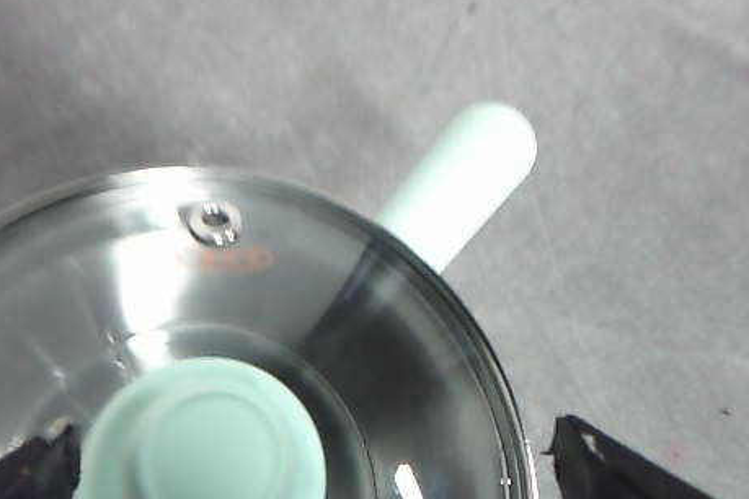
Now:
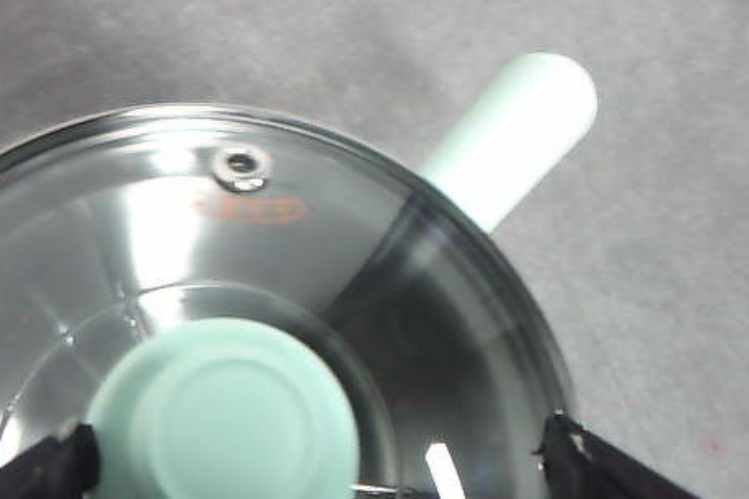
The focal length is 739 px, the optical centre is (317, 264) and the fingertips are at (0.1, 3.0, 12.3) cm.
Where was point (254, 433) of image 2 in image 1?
[234, 457]
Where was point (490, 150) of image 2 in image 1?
[443, 193]
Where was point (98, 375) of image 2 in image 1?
[90, 415]
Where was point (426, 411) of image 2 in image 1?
[395, 435]
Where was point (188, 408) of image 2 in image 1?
[171, 435]
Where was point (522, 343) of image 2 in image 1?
[474, 371]
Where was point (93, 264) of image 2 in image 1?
[85, 315]
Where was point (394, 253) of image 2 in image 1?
[358, 293]
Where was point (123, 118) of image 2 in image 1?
[107, 184]
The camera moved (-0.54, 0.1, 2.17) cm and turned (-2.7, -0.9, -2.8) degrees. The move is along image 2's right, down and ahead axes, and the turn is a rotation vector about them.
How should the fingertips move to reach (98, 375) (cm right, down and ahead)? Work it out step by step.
Same point in image 1: (90, 415)
Lens distortion: small
Corrected for the turn = (90, 415) rotated by (2.7, 0.9, 2.8) degrees = (98, 368)
Shift in y = 368 − 375 = -7 px, too small to triangulate
Estimated depth ≈ 17.0 cm
Right of the camera = (x − centre x) × depth / focal length = (98 − 317) × 17.0 / 739 = -5.0 cm
Down from the camera = (y − centre y) × depth / focal length = (375 − 264) × 17.0 / 739 = 2.6 cm
From the fingertips = (right, down, depth) − fingertips = (-5.0, 2.6, 17.0) − (0.1, 3.0, 12.3) = (-5.1, -0.4, 4.7) cm
Between the fingers? no
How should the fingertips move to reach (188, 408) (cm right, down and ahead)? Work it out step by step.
Same point in image 1: (171, 435)
Lens distortion: small
Corrected for the turn = (171, 435) rotated by (2.7, 0.9, 2.8) degrees = (177, 391)
Shift in y = 391 − 408 = -17 px
Pixels from centre = 391 − 264 = 127 px
Depth = (focal length × move down − pixels from centre × move ahead) / shift = (739 × 0.1 − 127 × 2.17) / (-17) = (73.9 − 275.59) / (-17) = -201.69 / (-17) = 11.9 cm
Right of the camera = (x − centre x) × depth / focal length = (188 − 317) × 11.9 / 739 = -2.1 cm
Down from the camera = (y − centre y) × depth / focal length = (408 − 264) × 11.9 / 739 = 2.3 cm
From the fingertips = (right, down, depth) − fingertips = (-2.1, 2.3, 11.9) − (0.1, 3.0, 12.3) = (-2.2, -0.7, -0.4) cm
Between the fingers? maybe
